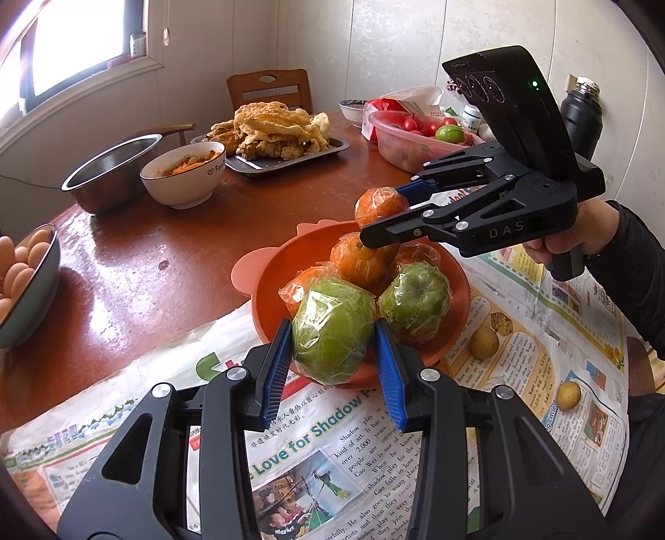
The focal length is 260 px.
the plastic-wrapped green apple at (333, 330) distance from lens - 101 mm
camera depth of the orange bowl at (283, 266) - 185 mm
the point at (478, 278) distance from viewpoint - 216 mm
